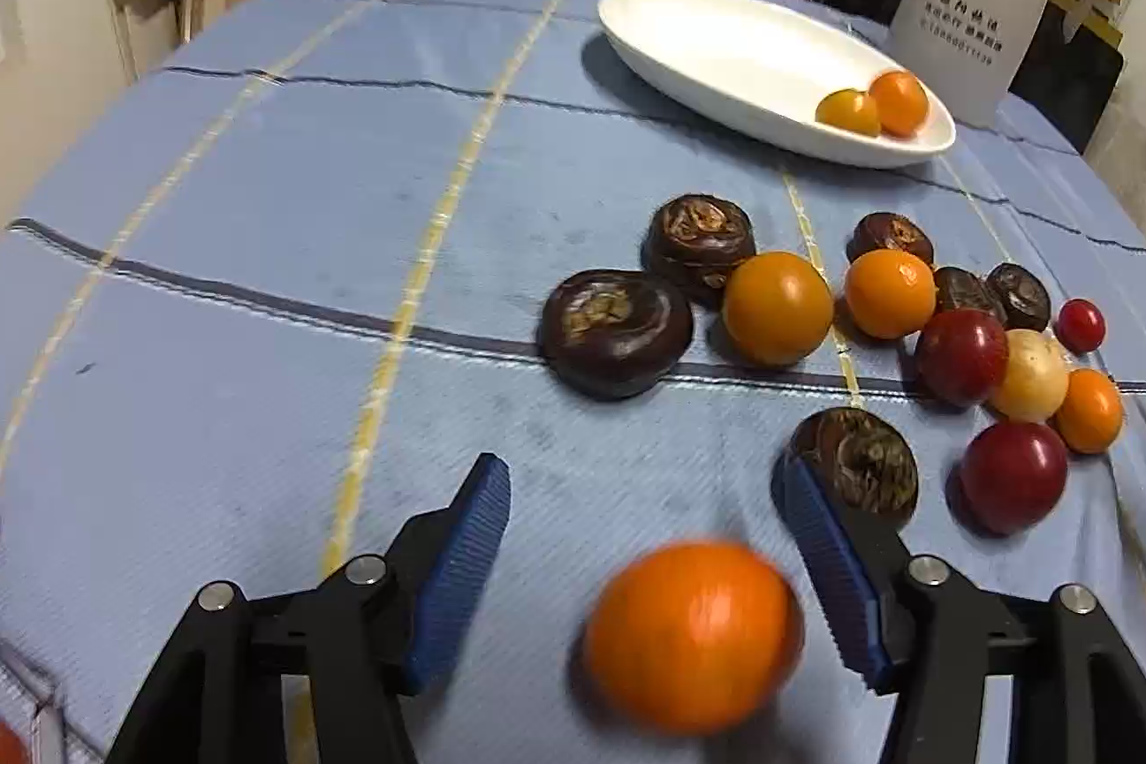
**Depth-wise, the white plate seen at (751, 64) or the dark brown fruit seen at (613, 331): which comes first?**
dark brown fruit

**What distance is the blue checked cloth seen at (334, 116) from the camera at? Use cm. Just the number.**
23.2

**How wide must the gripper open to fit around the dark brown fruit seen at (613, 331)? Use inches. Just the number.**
1.8

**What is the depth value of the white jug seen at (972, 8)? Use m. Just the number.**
0.362

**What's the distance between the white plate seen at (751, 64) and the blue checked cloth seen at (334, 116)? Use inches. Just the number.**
11.2

